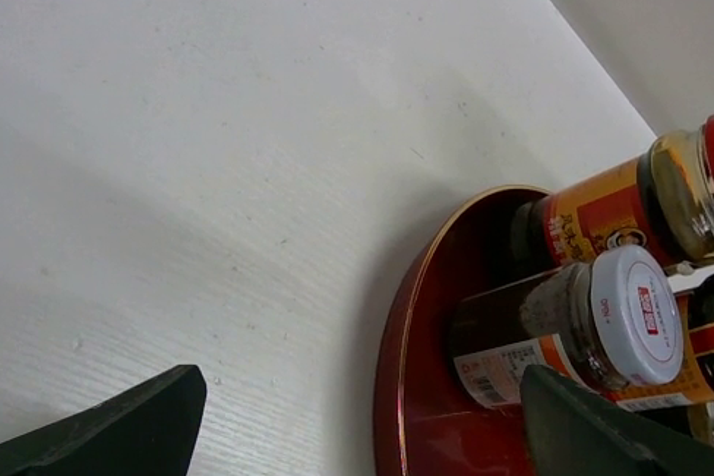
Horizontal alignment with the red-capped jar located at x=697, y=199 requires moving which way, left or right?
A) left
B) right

B) right

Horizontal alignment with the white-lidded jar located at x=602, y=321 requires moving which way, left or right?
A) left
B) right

B) right

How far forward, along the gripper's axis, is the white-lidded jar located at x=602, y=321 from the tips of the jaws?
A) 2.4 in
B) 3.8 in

A) 2.4 in

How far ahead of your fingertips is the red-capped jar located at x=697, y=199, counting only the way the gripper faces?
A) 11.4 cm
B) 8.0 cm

A) 11.4 cm

